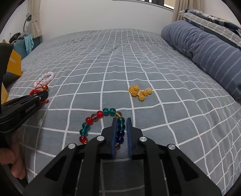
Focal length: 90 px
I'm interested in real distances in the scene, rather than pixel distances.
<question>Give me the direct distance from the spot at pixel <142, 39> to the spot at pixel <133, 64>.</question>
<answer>About 553 mm.</answer>
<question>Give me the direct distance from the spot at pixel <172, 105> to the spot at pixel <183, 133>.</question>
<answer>About 56 mm.</answer>
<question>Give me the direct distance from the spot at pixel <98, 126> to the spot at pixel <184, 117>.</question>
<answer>About 136 mm.</answer>
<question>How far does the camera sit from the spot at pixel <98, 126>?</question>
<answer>About 115 mm.</answer>
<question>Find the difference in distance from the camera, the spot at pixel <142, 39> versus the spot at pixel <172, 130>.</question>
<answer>About 532 mm.</answer>
